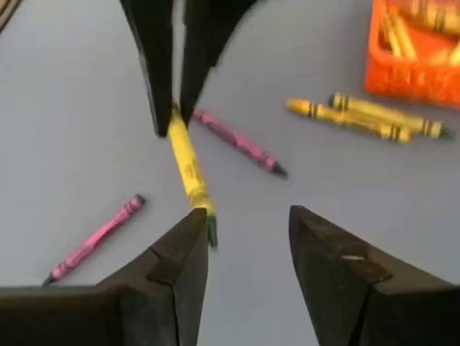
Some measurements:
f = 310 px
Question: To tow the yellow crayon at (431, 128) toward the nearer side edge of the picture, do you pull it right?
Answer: yes

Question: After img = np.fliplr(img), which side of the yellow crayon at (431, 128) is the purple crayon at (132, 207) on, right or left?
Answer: right

